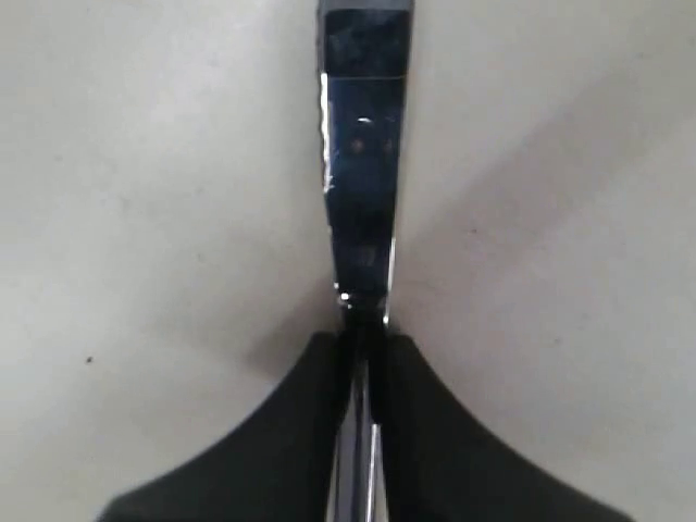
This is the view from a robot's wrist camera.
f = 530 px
Looking at this photo, is the spot at pixel <216, 42> or the spot at pixel <23, 433> farther from where the picture was taken? Answer: The spot at pixel <23, 433> is further.
Between the spot at pixel <178, 350> and the spot at pixel <413, 143>, which is at greater depth? Answer: The spot at pixel <178, 350> is farther.
Along the viewing direction, how far away is the spot at pixel <344, 22>? Round it. Answer: Roughly 0.10 m.
Is the spot at pixel <595, 255> out past 0.064 m from the camera? Answer: Yes.
Guess how far the spot at pixel <446, 140> is from the lens. Round it. Answer: 0.11 m from the camera.
